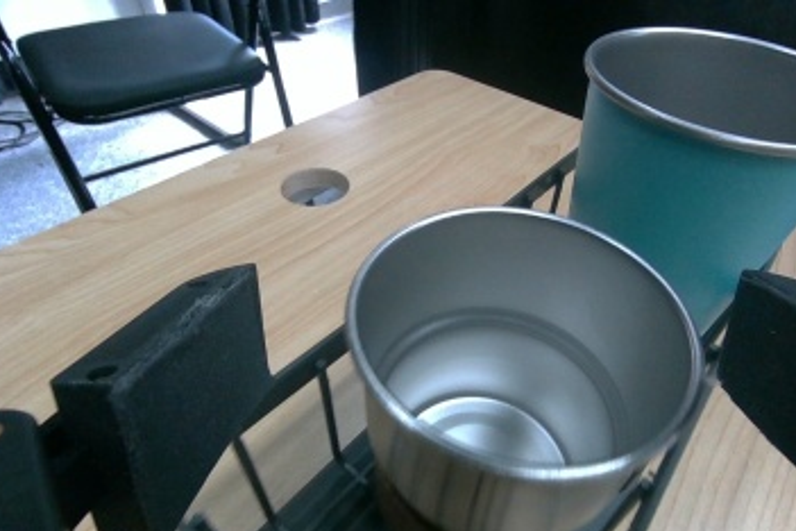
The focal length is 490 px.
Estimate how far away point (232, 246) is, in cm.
30.7
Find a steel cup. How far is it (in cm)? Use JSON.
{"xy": [522, 375], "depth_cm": 16.0}
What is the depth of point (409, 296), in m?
0.135
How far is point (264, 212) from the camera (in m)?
0.334
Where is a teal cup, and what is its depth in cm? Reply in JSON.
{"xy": [717, 171], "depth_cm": 12.3}
